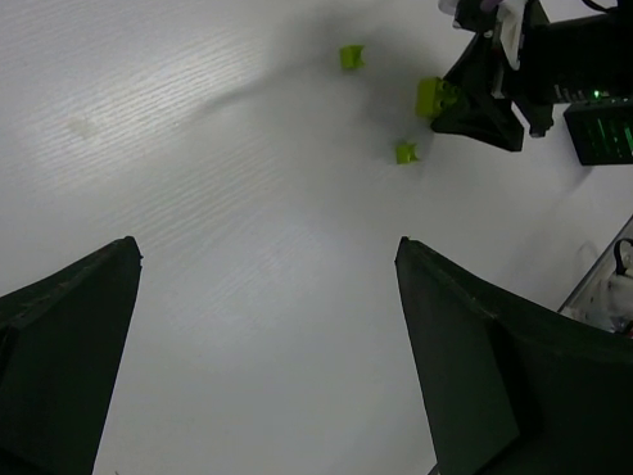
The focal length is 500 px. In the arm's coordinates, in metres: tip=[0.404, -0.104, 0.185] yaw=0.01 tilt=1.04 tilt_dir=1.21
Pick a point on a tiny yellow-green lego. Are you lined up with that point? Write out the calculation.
Tiny yellow-green lego: at (351, 53)
Spot straight below the gripper: (121, 236)
Gap right in the image: about 0.169 m
Gap up in the image: about 0.138 m
Image right, in the arm's axes = (cos(yaw), sin(yaw)) = (cos(0.01), sin(0.01)) = (1.000, 0.010)
Image up, in the arm's axes = (-sin(yaw), cos(yaw)) = (-0.010, 1.000)
Move = gap right * image right + gap up * image up = 0.169 * (1.000, 0.010) + 0.138 * (-0.010, 1.000) = (0.168, 0.140) m
Target = tip + move = (0.404, -0.104) + (0.168, 0.140) = (0.572, 0.036) m
Distance to move = sqrt(0.168^2 + 0.140^2) = 0.219 m
Lined up (within 0.02 m)? 0.219 >= 0.02, so no
